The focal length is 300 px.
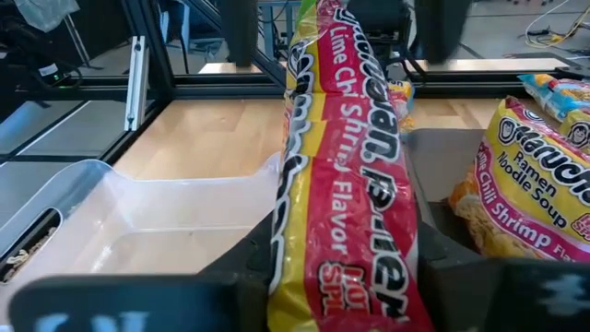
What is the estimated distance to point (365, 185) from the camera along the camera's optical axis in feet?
0.23

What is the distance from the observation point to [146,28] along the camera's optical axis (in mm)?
458

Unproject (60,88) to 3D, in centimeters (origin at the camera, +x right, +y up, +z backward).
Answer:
(-42.6, 14.1, -53.9)

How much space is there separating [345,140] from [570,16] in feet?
16.01

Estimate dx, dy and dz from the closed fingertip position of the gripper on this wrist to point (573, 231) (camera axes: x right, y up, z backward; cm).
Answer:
(15.2, -2.0, -6.3)

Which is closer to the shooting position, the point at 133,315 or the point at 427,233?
the point at 133,315

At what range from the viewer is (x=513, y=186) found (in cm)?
21.0

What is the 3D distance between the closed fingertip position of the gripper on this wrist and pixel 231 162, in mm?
278

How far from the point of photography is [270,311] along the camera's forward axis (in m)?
0.06

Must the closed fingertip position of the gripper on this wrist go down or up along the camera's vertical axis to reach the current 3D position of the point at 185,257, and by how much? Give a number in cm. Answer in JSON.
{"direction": "down", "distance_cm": 6.2}

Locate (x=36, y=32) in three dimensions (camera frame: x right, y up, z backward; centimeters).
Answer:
(-44.6, 23.0, -51.3)

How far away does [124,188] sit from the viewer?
0.874 feet

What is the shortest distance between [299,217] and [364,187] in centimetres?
1.7

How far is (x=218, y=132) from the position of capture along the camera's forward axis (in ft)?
1.43

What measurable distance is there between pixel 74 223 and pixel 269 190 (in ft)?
0.67

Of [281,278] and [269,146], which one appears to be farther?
[269,146]

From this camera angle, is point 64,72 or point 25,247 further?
point 64,72

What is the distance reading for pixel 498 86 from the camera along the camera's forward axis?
476 mm

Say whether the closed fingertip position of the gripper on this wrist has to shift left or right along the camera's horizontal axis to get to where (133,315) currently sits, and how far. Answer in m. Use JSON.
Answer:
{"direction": "left", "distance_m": 0.029}

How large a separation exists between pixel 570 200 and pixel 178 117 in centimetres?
47.3

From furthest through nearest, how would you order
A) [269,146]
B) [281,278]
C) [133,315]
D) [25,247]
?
[269,146] → [25,247] → [281,278] → [133,315]

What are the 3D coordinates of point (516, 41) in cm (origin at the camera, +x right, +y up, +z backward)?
(230.8, 128.0, -306.6)

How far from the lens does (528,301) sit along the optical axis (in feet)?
0.12

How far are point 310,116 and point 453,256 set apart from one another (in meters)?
0.05

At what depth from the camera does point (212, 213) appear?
289mm

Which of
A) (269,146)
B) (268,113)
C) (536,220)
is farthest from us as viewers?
(268,113)

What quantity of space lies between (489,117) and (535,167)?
0.28 metres
